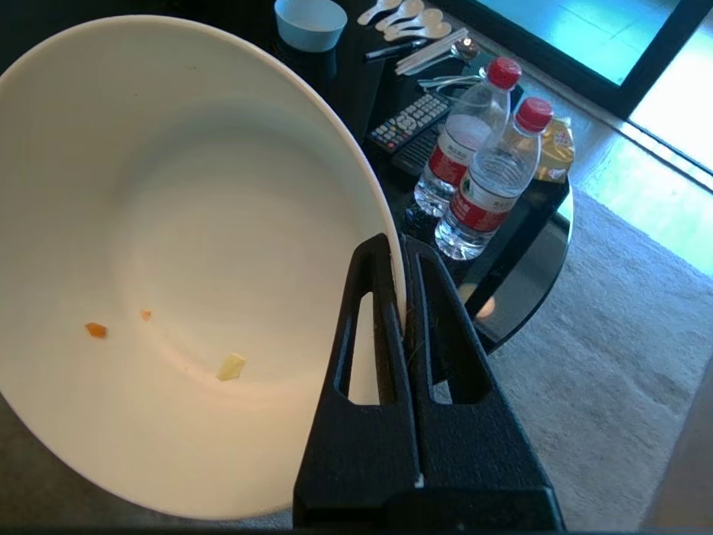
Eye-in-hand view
At what distance from the camera does point (711,248) appear? No need to be exact. Reply in plain English.

The camera sees point (711,248) at a depth of 1469 millimetres.

The deep white round dish @ (170,260) further away than point (487,299)?

No

Which is at a greater distance from the camera, point (669,465) or point (39,457)? Reply in plain English.

Checking point (669,465) against point (39,457), the farther from the camera turns out to be point (669,465).

